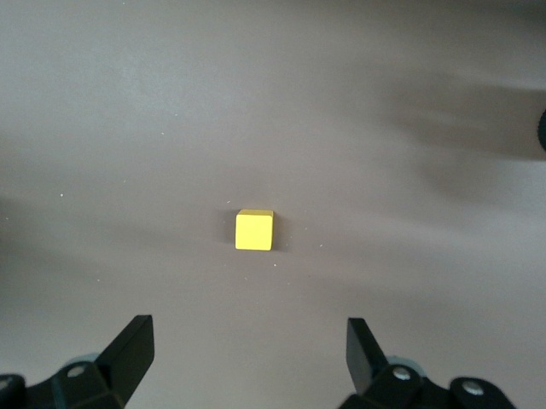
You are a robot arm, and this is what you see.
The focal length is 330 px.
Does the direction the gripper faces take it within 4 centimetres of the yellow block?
yes
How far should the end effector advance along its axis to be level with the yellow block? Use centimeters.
around 29 centimetres
